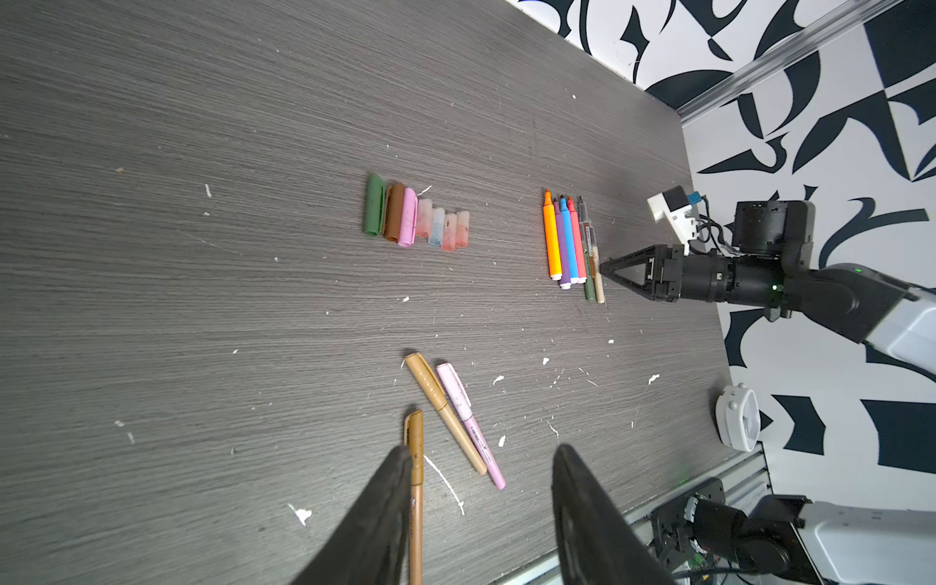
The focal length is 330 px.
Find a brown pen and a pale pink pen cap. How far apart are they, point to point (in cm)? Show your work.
Brown pen: pixel (417, 364), depth ~ 31.1 cm
Pale pink pen cap: pixel (407, 222), depth ~ 33.2 cm
Offset in the image plane ~ 13.1 cm
Depth offset = 33.2 - 31.1 = 2.1 cm
Total distance = sqrt(offset in the image plane**2 + depth offset**2) = sqrt(13.1**2 + 2.1**2) = 13.3 cm
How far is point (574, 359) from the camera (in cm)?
44.2
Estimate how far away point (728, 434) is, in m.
0.587
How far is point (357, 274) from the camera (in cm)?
30.8
